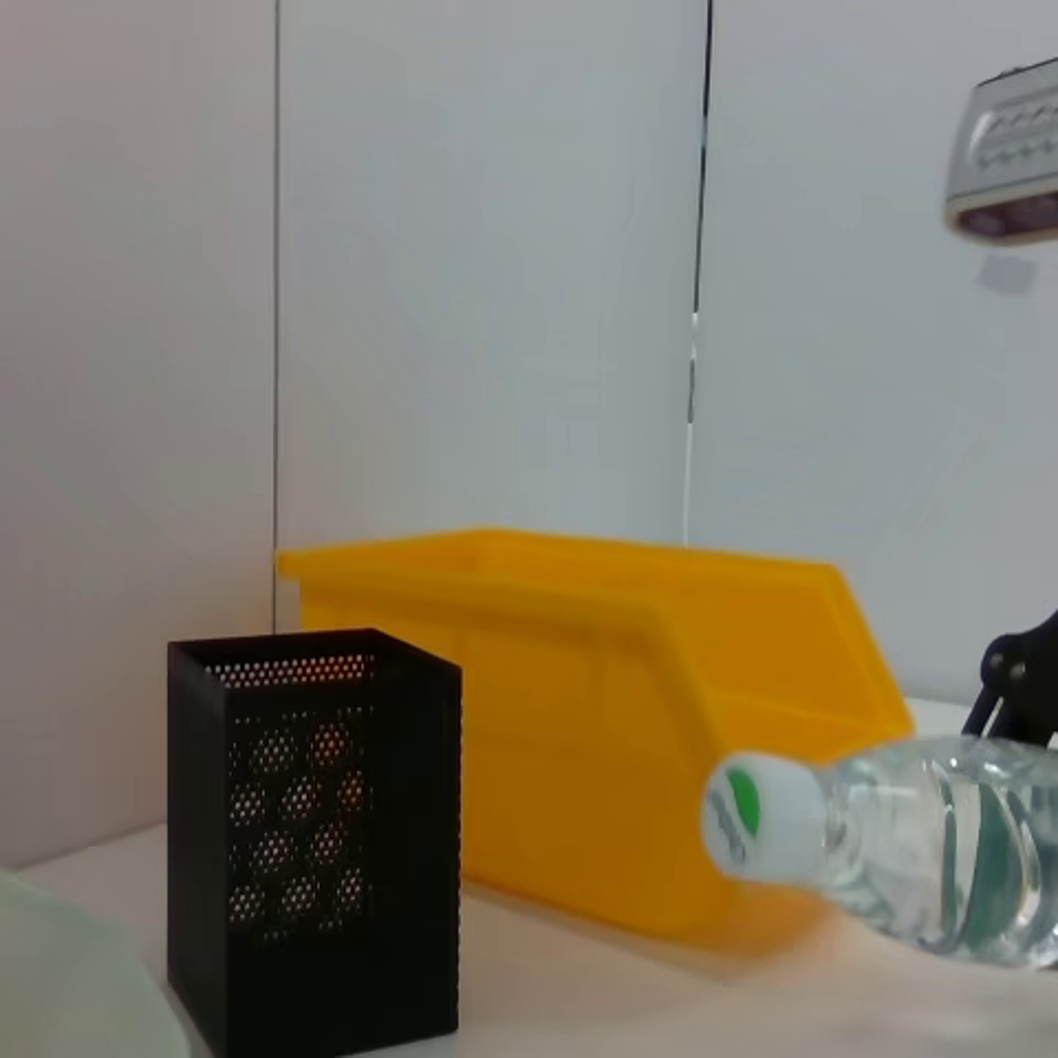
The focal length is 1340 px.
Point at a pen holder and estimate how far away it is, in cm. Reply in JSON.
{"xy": [314, 860], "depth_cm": 36.9}
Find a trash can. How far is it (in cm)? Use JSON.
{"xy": [618, 750], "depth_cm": 44.9}
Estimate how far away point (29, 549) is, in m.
0.501
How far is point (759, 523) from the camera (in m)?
0.889
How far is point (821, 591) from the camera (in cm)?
52.3
